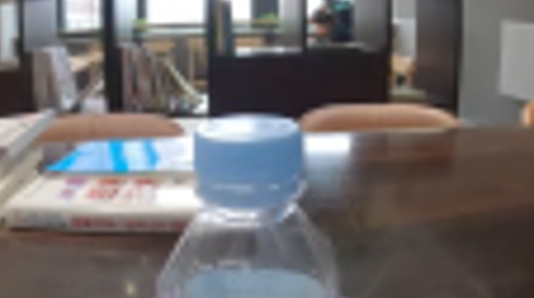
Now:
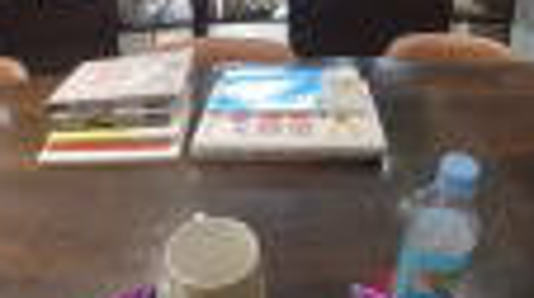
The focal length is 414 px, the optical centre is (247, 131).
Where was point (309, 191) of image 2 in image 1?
[132, 271]
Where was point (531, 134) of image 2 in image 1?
[480, 193]
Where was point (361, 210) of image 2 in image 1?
out of view
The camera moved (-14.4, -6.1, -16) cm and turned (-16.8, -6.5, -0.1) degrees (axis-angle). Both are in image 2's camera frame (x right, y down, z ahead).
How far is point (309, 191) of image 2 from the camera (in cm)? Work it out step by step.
Same point in image 1: (132, 271)
Lens distortion: too large to triangulate
Estimated depth ≈ 53.6 cm
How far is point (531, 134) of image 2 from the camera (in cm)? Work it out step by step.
Same point in image 1: (480, 193)
Lens distortion: too large to triangulate
Estimated depth ≈ 60.6 cm
